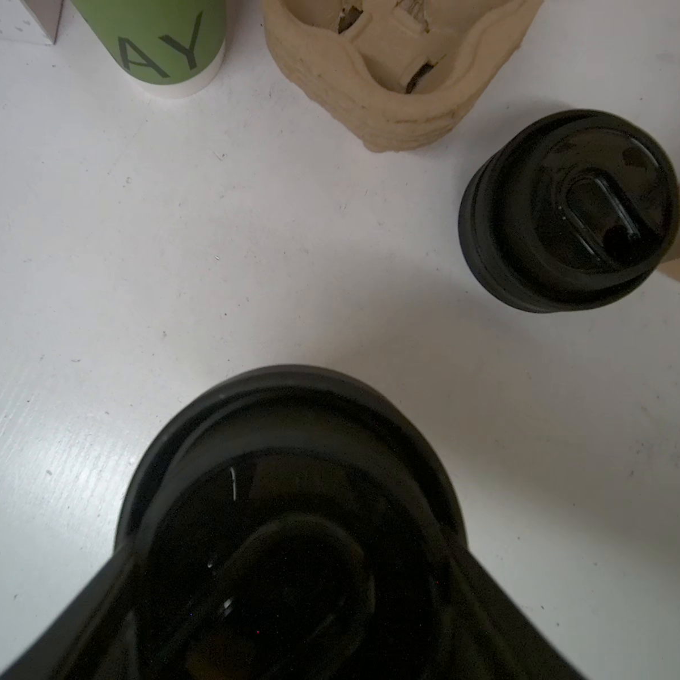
* **forward reach from the gripper tips to the cardboard box located at (38, 22):** 18.9 cm
* **wrist cam up-down from the gripper's centerline to the cardboard box located at (38, 22):** up: 13.4 cm
* **the cardboard box located at (38, 22) offset left or right of the gripper:** left: 13.1 cm
